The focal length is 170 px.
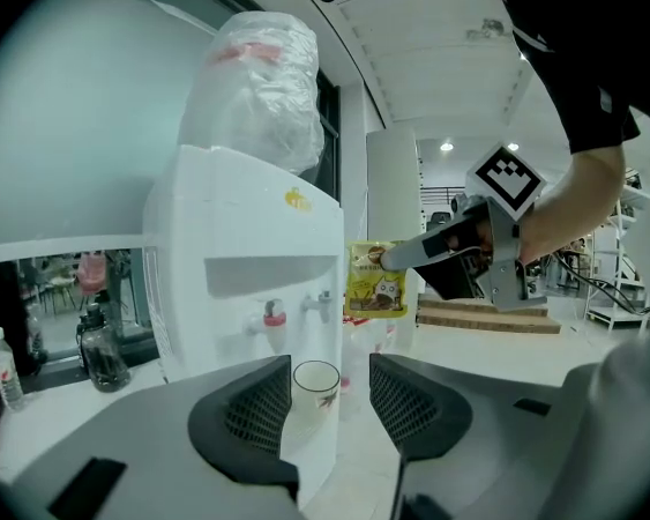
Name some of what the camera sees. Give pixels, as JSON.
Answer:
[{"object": "cup", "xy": [316, 386]}, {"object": "plastic-wrapped water jug", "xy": [264, 88]}, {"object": "dark jar", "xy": [102, 351]}]

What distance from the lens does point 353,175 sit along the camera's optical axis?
5.004ft

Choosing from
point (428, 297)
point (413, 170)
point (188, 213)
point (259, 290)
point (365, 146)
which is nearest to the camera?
point (188, 213)

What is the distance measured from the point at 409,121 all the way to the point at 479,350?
135.84 inches

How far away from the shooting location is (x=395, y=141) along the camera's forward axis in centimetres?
132.6

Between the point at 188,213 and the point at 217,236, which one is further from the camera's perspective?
the point at 217,236

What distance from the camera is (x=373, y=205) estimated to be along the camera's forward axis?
146.1 cm

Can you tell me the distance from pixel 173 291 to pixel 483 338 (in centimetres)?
237.1

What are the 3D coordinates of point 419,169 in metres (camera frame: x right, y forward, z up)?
(0.801, 1.305, 0.791)

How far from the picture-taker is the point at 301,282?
0.298 metres

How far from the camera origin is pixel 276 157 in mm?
261

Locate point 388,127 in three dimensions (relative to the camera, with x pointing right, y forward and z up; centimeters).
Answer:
(102.0, 242.5, 220.1)

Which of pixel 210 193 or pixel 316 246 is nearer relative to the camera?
pixel 210 193

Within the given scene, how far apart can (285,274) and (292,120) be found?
0.794ft

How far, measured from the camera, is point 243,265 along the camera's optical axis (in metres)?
0.184

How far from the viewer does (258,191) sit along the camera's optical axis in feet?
0.567

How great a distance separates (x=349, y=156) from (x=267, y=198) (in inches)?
65.68

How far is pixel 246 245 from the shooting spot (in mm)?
165
